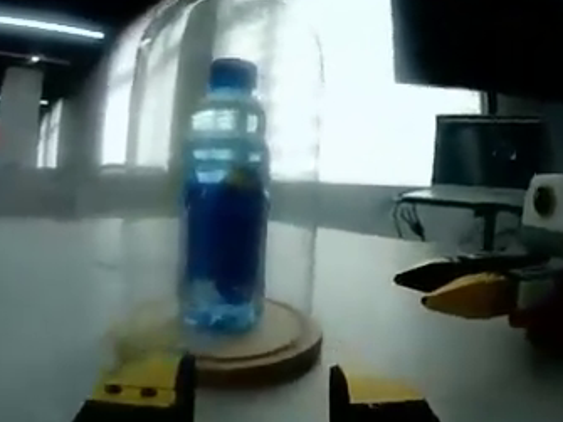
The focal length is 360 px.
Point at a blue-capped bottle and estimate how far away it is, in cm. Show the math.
Pixel: (227, 168)
Edges: (184, 194), (268, 197)
Span in pixels = √((268 - 184)² + (197 - 194)²) = 84 px
Real span ≈ 6.2 cm
Depth = focal length × real span / span in pixels = 360 × 6.2 / 84 = 26.6 cm
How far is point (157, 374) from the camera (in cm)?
9.5
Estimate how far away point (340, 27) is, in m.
1.637
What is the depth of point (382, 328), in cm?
32.3
